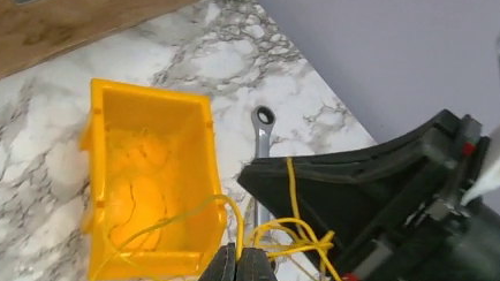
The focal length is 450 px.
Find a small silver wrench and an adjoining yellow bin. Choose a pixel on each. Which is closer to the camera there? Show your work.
Small silver wrench: pixel (263, 116), depth: about 60.4 cm
Adjoining yellow bin: pixel (148, 138), depth: about 50.5 cm
Compare the depths: 50.5 < 60.4
Closer: adjoining yellow bin
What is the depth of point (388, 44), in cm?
63.6
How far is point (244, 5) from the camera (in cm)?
66.4
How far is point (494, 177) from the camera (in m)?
0.199
